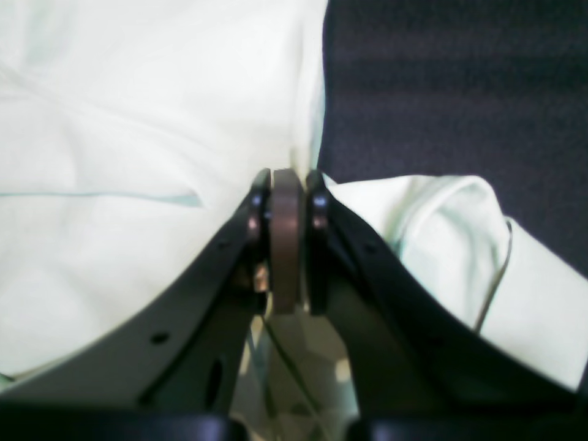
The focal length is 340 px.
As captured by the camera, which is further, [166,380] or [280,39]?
[280,39]

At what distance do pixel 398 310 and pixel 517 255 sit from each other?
85 mm

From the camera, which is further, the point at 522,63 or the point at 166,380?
the point at 522,63

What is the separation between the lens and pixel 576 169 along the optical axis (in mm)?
124

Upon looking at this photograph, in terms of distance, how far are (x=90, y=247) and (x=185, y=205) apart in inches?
1.87

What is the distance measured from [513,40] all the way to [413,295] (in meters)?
0.116

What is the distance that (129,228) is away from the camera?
0.146m

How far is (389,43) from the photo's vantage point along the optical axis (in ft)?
0.438

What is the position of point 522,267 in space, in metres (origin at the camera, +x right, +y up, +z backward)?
(0.083, -0.017, -0.121)

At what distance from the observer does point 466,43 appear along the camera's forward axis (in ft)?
0.420

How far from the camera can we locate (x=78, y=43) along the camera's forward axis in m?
0.150

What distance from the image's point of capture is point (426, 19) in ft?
0.427

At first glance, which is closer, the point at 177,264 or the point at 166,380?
the point at 166,380

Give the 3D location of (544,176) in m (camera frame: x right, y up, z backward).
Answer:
(0.095, 0.017, -0.126)

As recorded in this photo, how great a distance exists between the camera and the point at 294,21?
0.137 meters

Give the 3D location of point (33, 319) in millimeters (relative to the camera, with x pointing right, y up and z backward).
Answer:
(-117, -45, -151)

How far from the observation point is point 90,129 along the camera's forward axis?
145 mm

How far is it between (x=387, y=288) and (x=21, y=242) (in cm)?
16.8

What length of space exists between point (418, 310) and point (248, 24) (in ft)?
0.419

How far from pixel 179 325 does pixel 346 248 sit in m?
0.043

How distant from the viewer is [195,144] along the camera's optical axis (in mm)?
139
